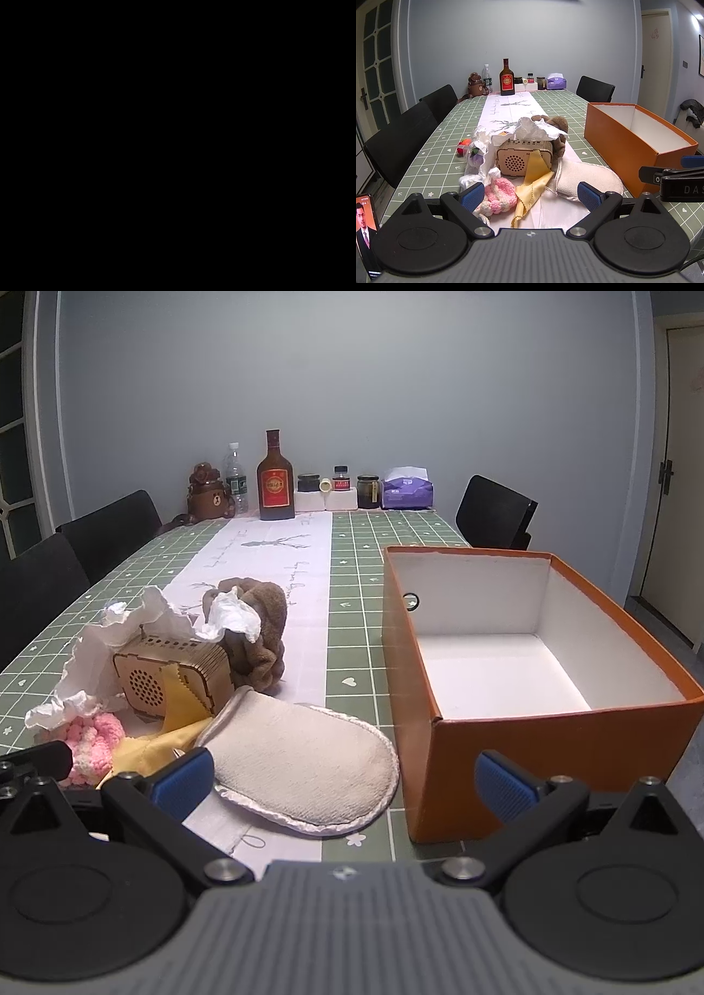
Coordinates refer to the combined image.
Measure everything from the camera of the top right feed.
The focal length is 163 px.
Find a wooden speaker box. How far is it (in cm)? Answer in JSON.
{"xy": [524, 157], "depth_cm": 32.8}
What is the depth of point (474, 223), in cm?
6.5
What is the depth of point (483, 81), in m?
1.086
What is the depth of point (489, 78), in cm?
107.9
